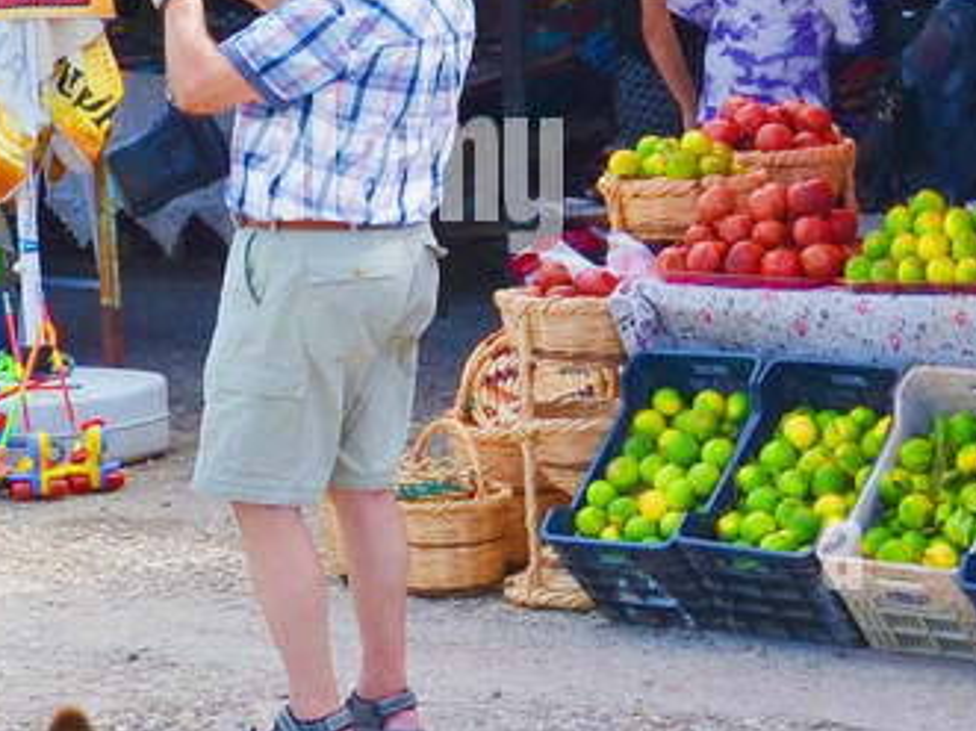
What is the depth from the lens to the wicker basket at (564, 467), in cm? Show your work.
Edge pixels: (615, 400), (533, 520)
True size across the view ≈ 39.8 cm
Apparent size = √((615 - 533)² + (520 - 400)²) = 145 px
Focal length ≈ 3540 px
Distance = focal length × true size / apparent size = 3540 × 39.8 / 145 = 971.7 cm
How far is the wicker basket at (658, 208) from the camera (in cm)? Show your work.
Edge pixels: (598, 192), (705, 192)
True size across the view ≈ 29.1 cm
Apparent size = 705 - 598 = 107 px
Distance = focal length × true size / apparent size = 3540 × 29.1 / 107 = 962.7 cm
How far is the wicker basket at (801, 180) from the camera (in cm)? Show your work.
Edge pixels: (726, 176), (855, 175)
True size across the view ≈ 35.4 cm
Apparent size = √((855 - 726)² + (176 - 175)²) = 129 px
Distance = focal length × true size / apparent size = 3540 × 35.4 / 129 = 971.4 cm
